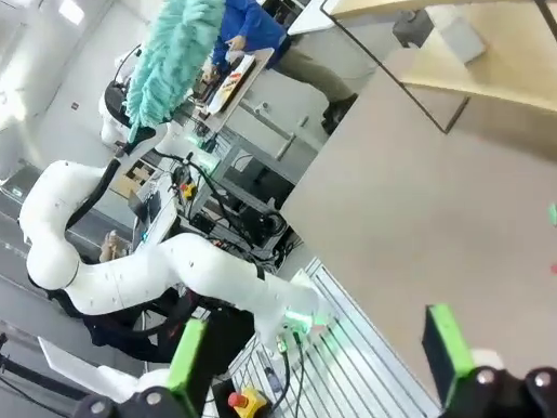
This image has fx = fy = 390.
Q: between the spot at x=342, y=304 and the spot at x=410, y=334 which is further from camera
A: the spot at x=342, y=304
Q: Distance, the spot at x=313, y=279 to the spot at x=13, y=304?
A: about 3.21m
Q: how far away is the spot at x=410, y=334 from the spot at x=342, y=304
A: about 0.32m
Q: Which is the closer of the two, the spot at x=313, y=279 or the spot at x=13, y=304?
A: the spot at x=313, y=279
Q: Tell me if the spot at x=292, y=248 is nearer to the camera than 1.2m.
A: nope
Q: What's the distance to the spot at x=304, y=145 from the camera position?
A: about 2.45m
Q: How far away does the spot at x=305, y=110 sit from the point where this was shot?
A: about 2.40m
